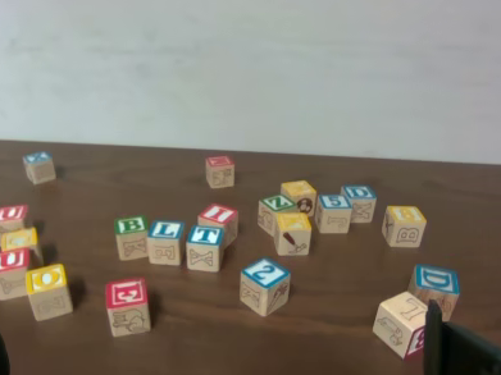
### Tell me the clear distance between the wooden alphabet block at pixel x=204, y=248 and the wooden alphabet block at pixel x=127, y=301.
Approx. 60 millimeters

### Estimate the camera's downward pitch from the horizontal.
Approx. 27 degrees

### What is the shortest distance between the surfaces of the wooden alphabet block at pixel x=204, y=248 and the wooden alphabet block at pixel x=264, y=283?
Approx. 38 millimeters

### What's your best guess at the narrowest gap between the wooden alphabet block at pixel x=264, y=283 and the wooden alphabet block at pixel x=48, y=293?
Approx. 136 millimeters

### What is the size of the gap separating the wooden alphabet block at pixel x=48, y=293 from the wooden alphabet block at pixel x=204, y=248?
Approx. 104 millimeters

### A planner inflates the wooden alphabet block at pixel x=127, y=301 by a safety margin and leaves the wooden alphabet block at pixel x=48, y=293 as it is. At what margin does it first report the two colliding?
Approx. 33 millimeters

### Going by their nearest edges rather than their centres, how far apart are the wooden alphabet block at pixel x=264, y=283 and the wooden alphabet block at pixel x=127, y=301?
Approx. 75 millimeters

